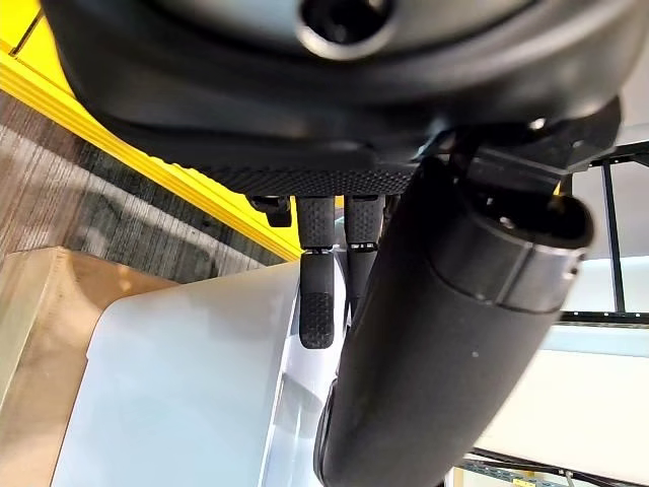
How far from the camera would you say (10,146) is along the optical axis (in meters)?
0.386

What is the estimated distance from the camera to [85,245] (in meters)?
0.452

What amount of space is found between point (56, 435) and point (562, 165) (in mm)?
449

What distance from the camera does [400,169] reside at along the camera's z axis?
0.079 metres

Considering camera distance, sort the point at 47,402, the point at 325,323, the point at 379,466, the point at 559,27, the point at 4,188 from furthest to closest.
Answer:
the point at 4,188 > the point at 47,402 > the point at 325,323 > the point at 379,466 > the point at 559,27

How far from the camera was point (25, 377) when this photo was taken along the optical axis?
298 millimetres

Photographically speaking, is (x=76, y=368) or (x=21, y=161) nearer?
(x=76, y=368)

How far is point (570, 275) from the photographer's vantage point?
0.052 meters

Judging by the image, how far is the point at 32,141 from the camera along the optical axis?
407 mm

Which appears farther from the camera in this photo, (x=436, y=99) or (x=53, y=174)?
(x=53, y=174)

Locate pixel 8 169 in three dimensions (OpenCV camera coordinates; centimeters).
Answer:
(-42.0, -10.9, 38.4)

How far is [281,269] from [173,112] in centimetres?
16.5

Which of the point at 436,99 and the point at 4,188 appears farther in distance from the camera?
the point at 4,188

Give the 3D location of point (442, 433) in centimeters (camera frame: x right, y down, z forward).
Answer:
(2.3, 4.0, 7.0)

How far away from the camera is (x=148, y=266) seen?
524mm

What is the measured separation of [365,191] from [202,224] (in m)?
0.595

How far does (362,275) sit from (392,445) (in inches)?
3.90

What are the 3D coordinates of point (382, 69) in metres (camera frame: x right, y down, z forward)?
(0.006, -0.026, 0.043)

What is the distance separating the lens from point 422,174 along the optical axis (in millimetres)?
60

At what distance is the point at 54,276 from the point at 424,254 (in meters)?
0.412

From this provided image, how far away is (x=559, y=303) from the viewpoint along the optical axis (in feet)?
0.182

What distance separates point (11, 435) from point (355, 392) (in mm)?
400

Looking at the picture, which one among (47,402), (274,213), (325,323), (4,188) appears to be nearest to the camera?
(274,213)
